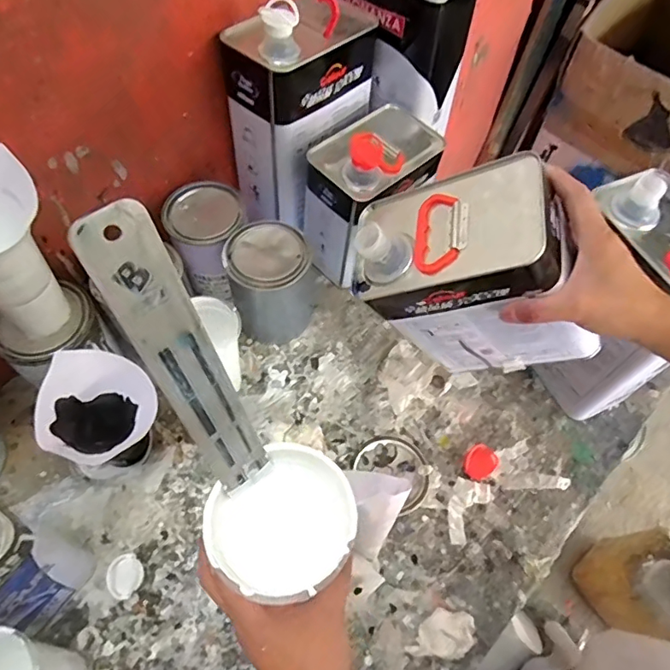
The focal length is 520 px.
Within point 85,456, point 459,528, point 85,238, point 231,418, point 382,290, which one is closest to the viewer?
point 85,238

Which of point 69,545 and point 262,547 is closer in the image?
point 262,547

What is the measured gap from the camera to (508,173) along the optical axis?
1.340ft

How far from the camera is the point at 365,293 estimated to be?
451 mm

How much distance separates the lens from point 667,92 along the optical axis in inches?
30.85

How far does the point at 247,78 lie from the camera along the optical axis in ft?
1.903

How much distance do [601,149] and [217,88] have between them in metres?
0.676

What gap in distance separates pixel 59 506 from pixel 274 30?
1.898 ft

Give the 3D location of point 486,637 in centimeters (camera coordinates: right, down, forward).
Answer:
(16.0, 31.8, 54.3)

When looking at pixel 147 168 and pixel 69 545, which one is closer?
pixel 69 545

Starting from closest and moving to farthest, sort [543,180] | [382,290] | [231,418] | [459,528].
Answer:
1. [231,418]
2. [543,180]
3. [382,290]
4. [459,528]

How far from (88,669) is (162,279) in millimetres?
491

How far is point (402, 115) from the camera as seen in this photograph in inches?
26.94

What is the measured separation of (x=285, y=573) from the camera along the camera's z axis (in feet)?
0.939

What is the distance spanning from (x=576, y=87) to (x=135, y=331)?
910 mm

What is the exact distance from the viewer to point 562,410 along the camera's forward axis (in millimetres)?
678

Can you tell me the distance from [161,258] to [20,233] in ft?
1.093

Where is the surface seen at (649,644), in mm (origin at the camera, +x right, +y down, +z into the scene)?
(236, 232, 386)

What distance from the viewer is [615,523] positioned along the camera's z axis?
53.77 inches

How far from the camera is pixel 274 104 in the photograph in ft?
1.919

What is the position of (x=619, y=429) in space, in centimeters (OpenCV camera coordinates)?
(36.7, 12.2, 66.6)

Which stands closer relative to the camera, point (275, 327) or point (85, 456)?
point (85, 456)

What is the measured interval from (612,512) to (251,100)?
1362 mm
